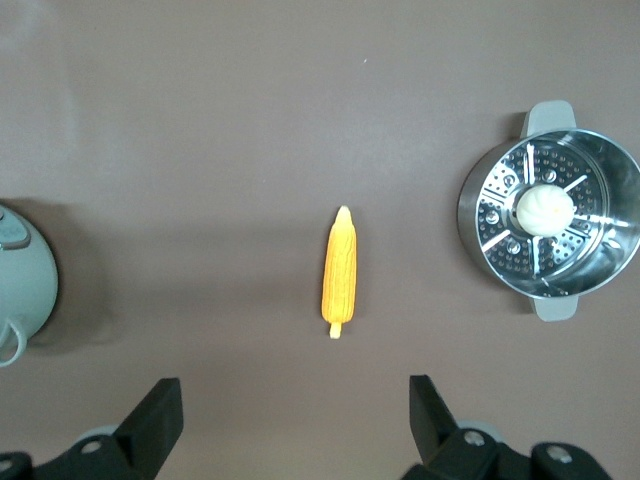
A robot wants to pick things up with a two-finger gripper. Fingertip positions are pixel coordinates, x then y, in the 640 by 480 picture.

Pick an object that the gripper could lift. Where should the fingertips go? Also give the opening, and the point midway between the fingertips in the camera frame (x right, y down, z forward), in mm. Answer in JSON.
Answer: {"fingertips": [[318, 270], [361, 274]], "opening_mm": 69, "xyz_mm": [28, 50, 618]}

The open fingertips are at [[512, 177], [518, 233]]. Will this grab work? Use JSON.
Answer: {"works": false, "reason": "slips"}

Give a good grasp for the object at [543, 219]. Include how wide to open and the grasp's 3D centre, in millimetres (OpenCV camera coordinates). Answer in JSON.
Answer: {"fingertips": [[533, 239], [545, 181]], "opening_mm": 90, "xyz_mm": [335, -48, 593]}

